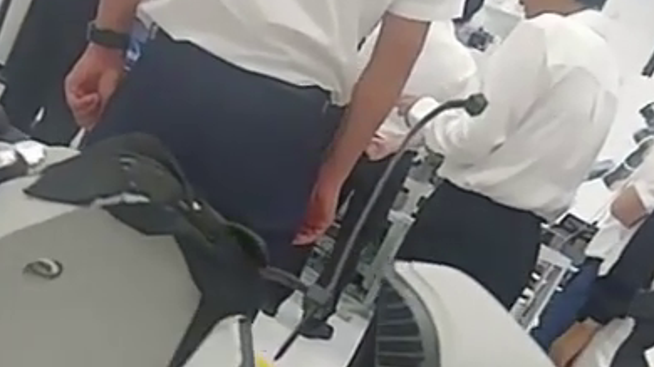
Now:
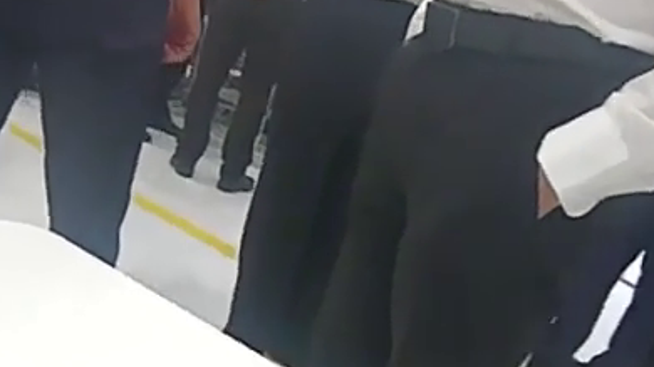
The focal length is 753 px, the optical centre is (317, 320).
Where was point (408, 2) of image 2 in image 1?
[533, 214]
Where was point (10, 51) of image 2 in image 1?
hidden
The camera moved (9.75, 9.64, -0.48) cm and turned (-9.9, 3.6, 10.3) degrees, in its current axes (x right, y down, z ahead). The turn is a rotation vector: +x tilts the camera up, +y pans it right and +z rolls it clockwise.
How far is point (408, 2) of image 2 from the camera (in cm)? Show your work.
Match in image 1: (533, 214)
Lens distortion: small
Corrected for the turn = (533, 214) rotated by (9.9, -3.6, -10.3) degrees = (456, 45)
Disparity in x = 456 - 408 = 48 px
Pixels from centre = 456 - 317 = 139 px
Depth = (focal length * move right - pixels from centre * move ahead) / disparity = (753 * 9.75 - 139 * (-0.48)) / 48 = (7341.75 - (-66.72)) / 48 = 7408.47 / 48 = 154.3 cm
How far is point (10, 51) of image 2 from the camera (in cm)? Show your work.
Match in image 1: hidden, so can't triangulate
Depth by eye ~ 116.6 cm
